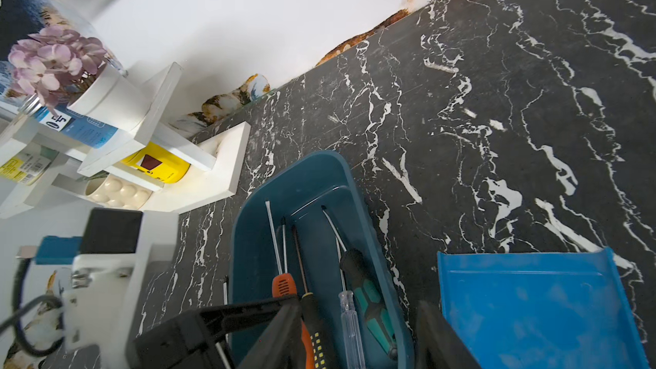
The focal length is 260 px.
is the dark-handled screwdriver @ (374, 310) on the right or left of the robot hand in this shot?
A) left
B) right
B) right

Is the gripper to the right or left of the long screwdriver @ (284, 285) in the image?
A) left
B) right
B) right

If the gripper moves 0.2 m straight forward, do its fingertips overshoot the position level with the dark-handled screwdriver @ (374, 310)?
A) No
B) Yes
B) Yes

